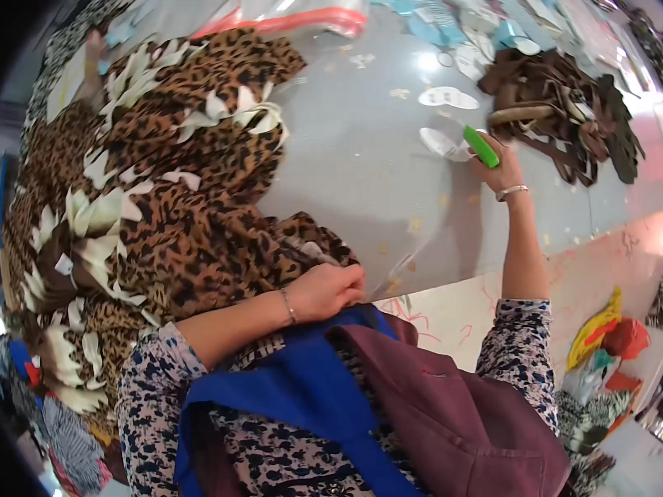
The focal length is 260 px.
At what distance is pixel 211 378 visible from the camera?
0.217 m

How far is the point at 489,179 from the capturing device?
344 mm

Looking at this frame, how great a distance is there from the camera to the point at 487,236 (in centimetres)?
43.7

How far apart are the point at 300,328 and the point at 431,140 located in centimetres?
39.4

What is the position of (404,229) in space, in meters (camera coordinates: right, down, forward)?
(0.129, -0.035, 0.439)

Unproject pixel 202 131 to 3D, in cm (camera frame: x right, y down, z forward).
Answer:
(-23.7, -20.8, 38.2)

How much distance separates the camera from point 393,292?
17.88 inches

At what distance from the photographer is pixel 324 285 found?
1.025ft

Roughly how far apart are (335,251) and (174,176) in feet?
1.050

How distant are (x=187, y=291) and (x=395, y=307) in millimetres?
1106

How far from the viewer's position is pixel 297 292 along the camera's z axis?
0.305m

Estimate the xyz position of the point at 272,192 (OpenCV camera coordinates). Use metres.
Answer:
(-0.107, -0.100, 0.443)

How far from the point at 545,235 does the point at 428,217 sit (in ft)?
1.018

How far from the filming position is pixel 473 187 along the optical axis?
0.420m

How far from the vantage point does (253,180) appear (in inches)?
16.94

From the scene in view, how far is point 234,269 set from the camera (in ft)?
1.218
